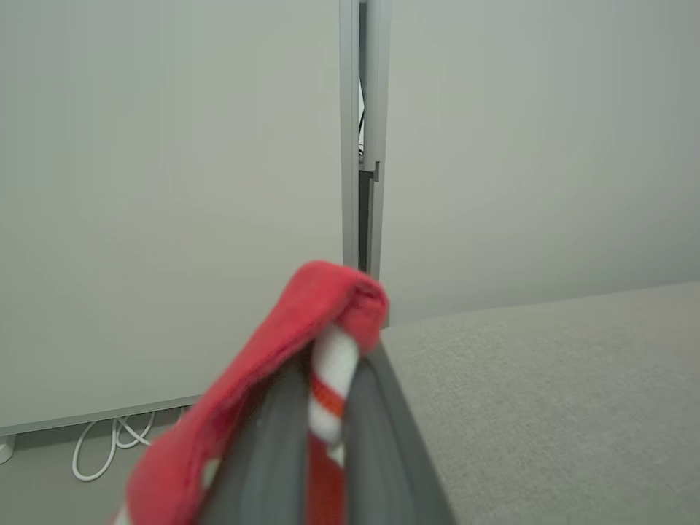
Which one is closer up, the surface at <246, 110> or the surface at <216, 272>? the surface at <246, 110>
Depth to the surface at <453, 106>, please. about 599 mm
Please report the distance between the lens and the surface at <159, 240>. about 545 mm
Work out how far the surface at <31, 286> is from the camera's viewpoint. about 514 mm
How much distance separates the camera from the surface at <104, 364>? about 596 mm
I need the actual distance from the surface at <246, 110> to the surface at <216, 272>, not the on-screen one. about 264 mm
